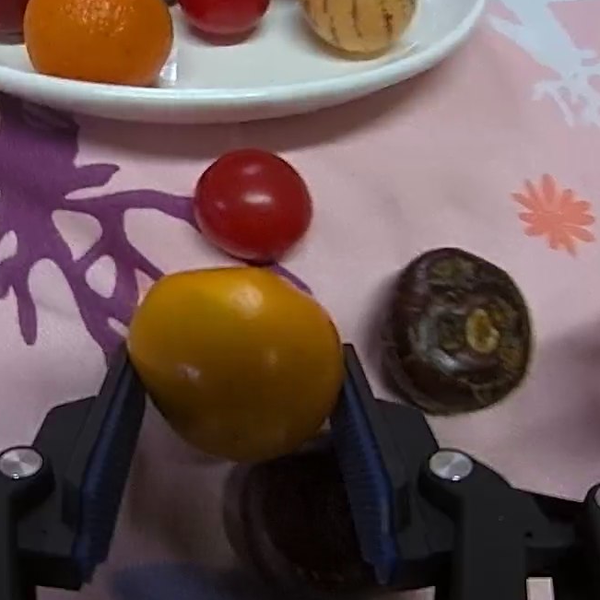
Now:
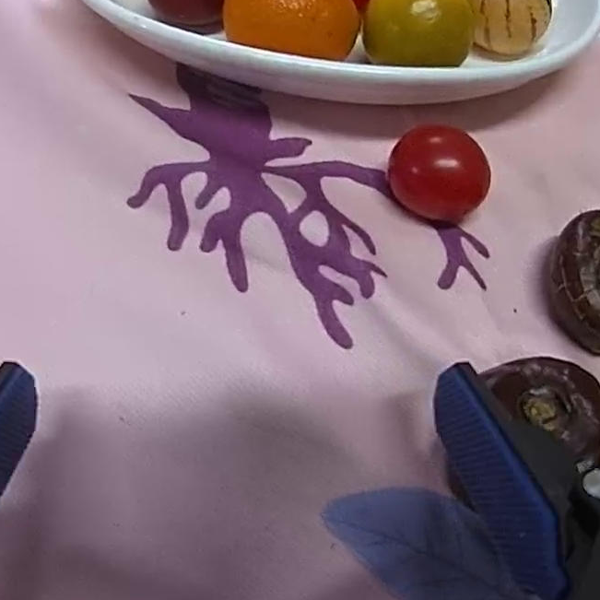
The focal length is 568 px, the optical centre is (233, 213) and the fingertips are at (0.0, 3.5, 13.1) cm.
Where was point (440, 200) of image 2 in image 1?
[250, 238]
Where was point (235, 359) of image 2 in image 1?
[18, 420]
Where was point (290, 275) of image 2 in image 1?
[81, 325]
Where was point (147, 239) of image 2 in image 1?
out of view
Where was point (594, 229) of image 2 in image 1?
[435, 275]
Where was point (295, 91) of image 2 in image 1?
[101, 113]
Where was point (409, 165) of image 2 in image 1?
[214, 200]
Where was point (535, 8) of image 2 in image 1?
[389, 2]
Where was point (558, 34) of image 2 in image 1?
[427, 27]
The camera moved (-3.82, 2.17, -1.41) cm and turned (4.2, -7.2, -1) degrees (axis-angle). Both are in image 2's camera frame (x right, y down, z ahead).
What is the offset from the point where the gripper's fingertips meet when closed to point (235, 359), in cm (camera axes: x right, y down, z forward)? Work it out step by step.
In image 1: (18, 420)
Lens distortion: too large to triangulate
Depth by eye ≈ 14.0 cm
Right of the camera = (x - centre x) × depth / focal length = (235 - 233) × 14.0 / 568 = 0.0 cm
Down from the camera = (y - centre y) × depth / focal length = (359 - 213) × 14.0 / 568 = 3.6 cm
From the fingertips = (right, down, depth) - fingertips = (0.0, 3.6, 14.0) - (0.0, 3.5, 13.1) = (0.0, 0.1, 0.9) cm
Would the fingertips close on that exact spot? maybe
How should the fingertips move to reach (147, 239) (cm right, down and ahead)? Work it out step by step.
In image 1: out of view, so can't triangulate
Depth by eye ≈ 16.2 cm
Right of the camera = (x - centre x) × depth / focal length = (147 - 233) × 16.2 / 568 = -2.5 cm
Down from the camera = (y - centre y) × depth / focal length = (239 - 213) × 16.2 / 568 = 0.7 cm
From the fingertips = (right, down, depth) - fingertips = (-2.5, 0.7, 16.2) - (0.0, 3.5, 13.1) = (-2.5, -2.8, 3.1) cm
Would the fingertips close on that exact spot? no
